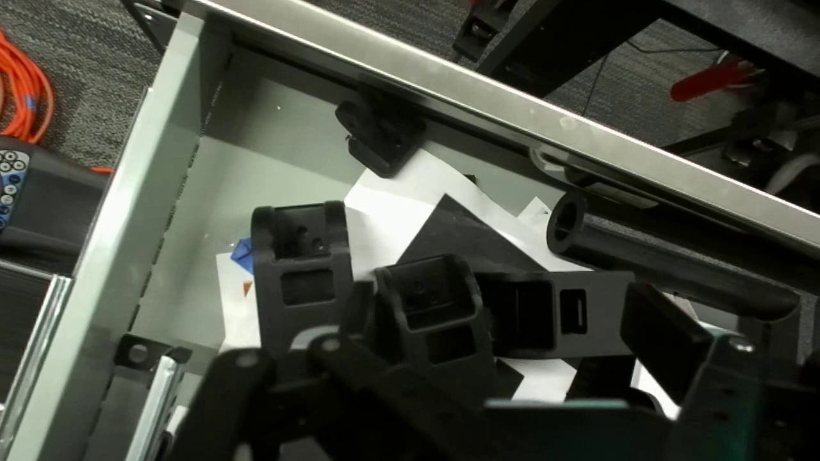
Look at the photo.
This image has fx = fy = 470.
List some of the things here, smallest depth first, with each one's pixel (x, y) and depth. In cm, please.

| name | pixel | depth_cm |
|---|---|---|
| black plastic bracket | [303, 280] | 21.8 |
| black plastic bracket | [430, 316] | 21.9 |
| black plastic bracket | [138, 353] | 22.5 |
| black plastic bracket | [537, 315] | 24.6 |
| blue plastic piece | [241, 253] | 25.2 |
| white paper sheet | [240, 315] | 25.2 |
| metal drawer | [236, 117] | 25.8 |
| black plastic bracket | [385, 132] | 26.2 |
| white paper sheet | [384, 216] | 27.0 |
| black plastic tube | [684, 258] | 27.1 |
| white paper sheet | [549, 381] | 28.8 |
| white paper sheet | [536, 215] | 29.3 |
| black plastic bracket | [485, 20] | 31.6 |
| black remote control | [49, 203] | 79.7 |
| orange cable | [27, 85] | 83.8 |

